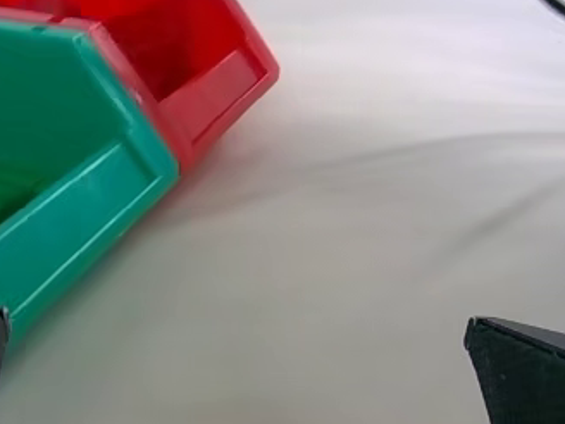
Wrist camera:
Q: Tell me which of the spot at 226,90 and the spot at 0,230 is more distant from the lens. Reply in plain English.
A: The spot at 226,90, I'd say.
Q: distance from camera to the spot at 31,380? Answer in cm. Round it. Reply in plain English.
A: Maybe 21 cm.
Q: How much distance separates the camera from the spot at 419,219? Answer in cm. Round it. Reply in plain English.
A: I'd estimate 30 cm.
